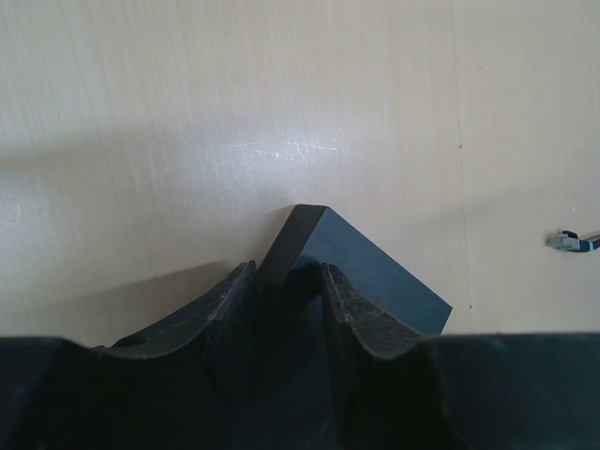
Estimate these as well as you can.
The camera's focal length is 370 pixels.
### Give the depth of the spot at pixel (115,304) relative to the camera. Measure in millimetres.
131 millimetres from the camera.

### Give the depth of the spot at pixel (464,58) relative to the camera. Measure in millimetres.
211 millimetres from the camera.

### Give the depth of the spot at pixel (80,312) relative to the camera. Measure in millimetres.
125 millimetres from the camera.

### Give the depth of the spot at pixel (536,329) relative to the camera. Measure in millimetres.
279 millimetres from the camera.

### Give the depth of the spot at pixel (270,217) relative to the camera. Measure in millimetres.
158 millimetres from the camera.

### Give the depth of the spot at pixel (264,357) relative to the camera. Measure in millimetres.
141 millimetres from the camera.

